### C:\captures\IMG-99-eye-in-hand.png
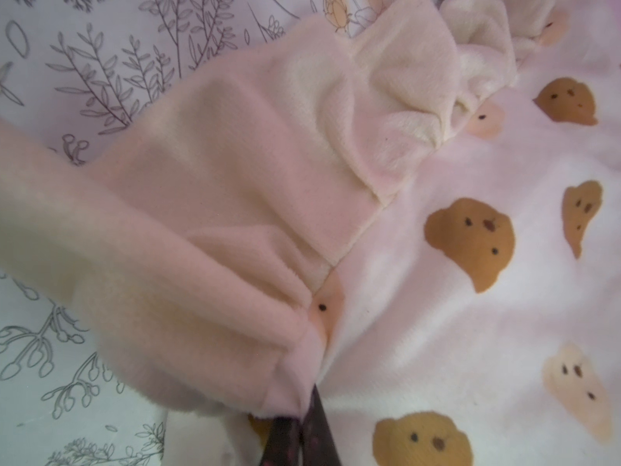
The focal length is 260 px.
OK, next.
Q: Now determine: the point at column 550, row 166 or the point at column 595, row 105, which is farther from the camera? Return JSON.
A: {"answer": "point at column 595, row 105"}
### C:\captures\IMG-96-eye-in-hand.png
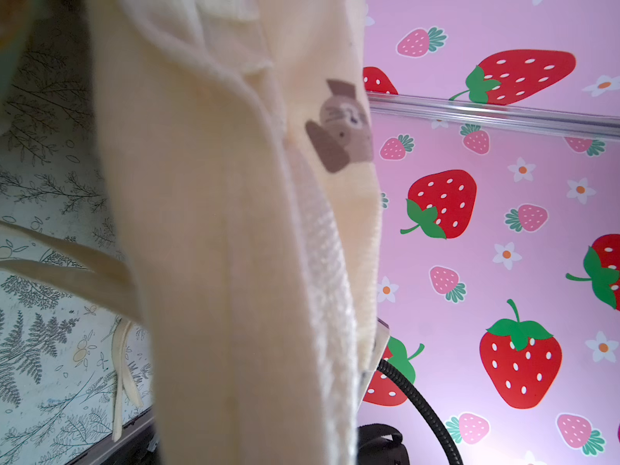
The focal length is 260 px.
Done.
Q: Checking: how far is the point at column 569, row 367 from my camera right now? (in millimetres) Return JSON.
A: {"answer_mm": 602}
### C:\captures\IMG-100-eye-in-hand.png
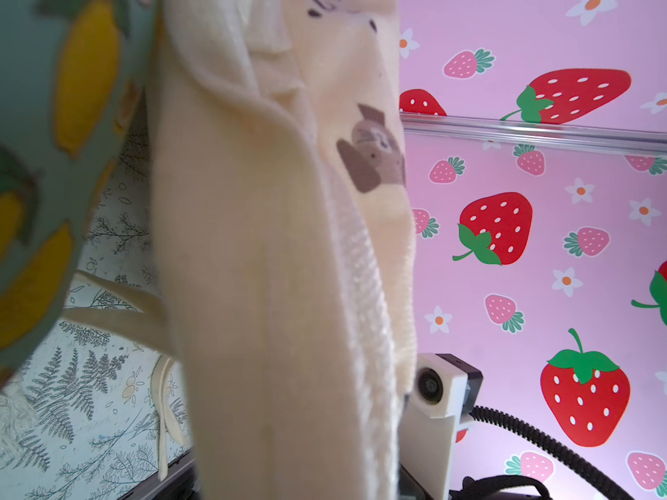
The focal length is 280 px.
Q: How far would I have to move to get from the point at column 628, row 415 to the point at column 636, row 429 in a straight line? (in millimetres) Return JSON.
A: {"answer_mm": 26}
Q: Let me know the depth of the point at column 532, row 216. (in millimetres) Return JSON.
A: {"answer_mm": 662}
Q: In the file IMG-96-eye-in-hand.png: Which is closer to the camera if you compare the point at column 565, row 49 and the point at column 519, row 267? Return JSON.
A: {"answer": "point at column 565, row 49"}
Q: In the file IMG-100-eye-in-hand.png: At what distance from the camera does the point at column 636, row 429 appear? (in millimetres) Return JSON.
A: {"answer_mm": 547}
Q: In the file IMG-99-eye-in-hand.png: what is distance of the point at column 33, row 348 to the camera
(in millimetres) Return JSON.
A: {"answer_mm": 90}
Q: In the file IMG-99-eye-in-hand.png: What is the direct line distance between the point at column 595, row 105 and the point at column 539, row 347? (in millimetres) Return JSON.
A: {"answer_mm": 144}
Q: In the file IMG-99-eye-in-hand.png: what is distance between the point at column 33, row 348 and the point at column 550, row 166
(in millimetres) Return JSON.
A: {"answer_mm": 228}
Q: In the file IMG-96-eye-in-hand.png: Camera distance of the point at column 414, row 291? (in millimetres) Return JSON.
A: {"answer_mm": 663}
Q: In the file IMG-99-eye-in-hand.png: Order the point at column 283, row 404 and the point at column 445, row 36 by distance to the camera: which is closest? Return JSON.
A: {"answer": "point at column 283, row 404"}
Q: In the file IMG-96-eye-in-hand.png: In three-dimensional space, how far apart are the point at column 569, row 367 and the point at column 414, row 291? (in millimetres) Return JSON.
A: {"answer_mm": 360}
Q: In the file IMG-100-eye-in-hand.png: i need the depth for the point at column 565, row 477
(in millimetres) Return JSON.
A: {"answer_mm": 559}
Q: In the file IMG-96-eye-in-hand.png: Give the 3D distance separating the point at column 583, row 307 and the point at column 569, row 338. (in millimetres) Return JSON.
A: {"answer_mm": 76}
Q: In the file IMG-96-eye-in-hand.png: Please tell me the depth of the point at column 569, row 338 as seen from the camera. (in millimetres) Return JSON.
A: {"answer_mm": 611}
